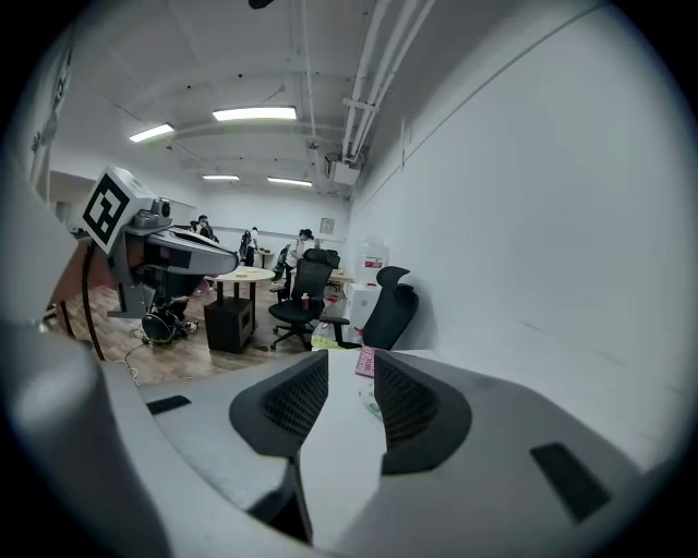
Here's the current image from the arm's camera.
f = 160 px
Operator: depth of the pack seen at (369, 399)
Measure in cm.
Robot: 40.4 cm
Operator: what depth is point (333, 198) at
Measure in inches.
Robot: 196.2 in
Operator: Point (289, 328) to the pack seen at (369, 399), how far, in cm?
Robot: 182.5 cm
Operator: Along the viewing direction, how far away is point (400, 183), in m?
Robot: 1.520 m
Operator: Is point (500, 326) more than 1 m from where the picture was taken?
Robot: no
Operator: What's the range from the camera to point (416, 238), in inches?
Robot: 45.0 in
